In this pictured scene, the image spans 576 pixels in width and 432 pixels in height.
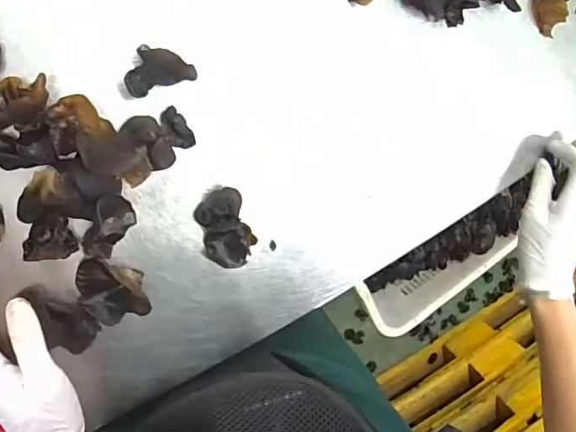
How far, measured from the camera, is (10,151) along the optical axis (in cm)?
29.8

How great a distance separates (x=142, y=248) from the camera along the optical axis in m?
0.352

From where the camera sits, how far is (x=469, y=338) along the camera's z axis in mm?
1461

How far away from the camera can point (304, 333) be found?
52.5cm

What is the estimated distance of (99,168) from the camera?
12.11 inches

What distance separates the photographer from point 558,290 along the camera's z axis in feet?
1.362

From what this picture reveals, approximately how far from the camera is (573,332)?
15.75 inches

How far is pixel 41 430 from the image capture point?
10.54 inches

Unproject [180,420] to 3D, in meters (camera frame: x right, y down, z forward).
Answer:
(-0.071, 0.141, 0.338)

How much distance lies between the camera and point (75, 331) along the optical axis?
0.347 meters
